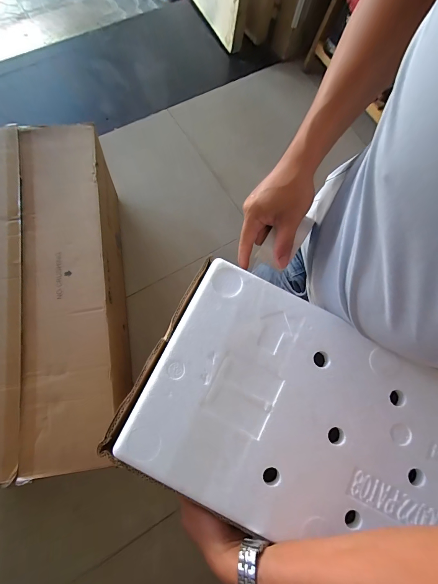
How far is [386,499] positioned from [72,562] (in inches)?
30.52

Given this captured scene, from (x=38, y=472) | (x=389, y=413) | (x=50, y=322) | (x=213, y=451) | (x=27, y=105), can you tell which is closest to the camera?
(x=213, y=451)

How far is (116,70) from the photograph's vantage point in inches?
47.90

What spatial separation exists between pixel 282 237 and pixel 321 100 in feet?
0.504

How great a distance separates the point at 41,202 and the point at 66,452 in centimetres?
56.0

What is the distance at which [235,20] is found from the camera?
4.016 ft

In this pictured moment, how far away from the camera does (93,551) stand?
2.043 ft

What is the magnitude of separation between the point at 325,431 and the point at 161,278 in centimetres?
69.8

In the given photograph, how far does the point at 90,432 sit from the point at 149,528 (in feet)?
1.290

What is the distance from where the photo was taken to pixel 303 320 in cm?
37.9

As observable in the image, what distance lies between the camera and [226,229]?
3.244ft

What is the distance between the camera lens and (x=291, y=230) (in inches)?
15.10

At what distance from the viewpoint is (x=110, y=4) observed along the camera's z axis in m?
1.497

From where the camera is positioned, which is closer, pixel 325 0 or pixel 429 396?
pixel 429 396

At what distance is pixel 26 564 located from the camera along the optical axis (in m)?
0.573

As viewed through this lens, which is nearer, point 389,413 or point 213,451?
point 213,451

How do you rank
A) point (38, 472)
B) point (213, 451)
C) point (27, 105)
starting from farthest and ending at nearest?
point (27, 105)
point (38, 472)
point (213, 451)

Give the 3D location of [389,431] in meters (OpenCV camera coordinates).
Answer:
(0.209, 0.178, 0.350)

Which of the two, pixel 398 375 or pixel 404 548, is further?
pixel 398 375

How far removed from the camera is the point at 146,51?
4.168ft

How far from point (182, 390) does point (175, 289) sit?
2.022 ft

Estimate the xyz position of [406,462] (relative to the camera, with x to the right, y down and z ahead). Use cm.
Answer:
(22.6, 21.3, 34.1)

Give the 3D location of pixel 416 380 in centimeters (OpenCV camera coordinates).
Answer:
(25.0, 11.9, 37.3)
